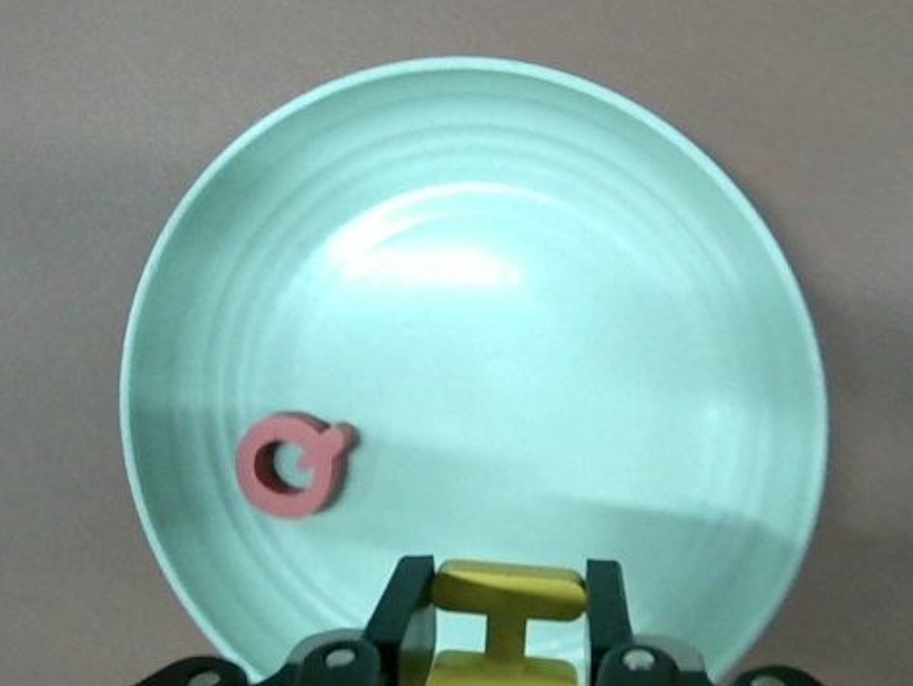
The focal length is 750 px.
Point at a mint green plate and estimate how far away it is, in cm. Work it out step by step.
Location: (474, 261)
Opposite edges: (122, 368), (819, 365)
Span in the image = √((819 - 122)² + (368 - 365)²) = 697 px
Physical span ≈ 19.5 cm
Distance from the camera = focal length · physical span / span in the image = 750 · 19.5 / 697 = 21.0 cm
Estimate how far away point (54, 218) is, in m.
0.243
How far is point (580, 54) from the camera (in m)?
0.219
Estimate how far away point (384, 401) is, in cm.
23.1
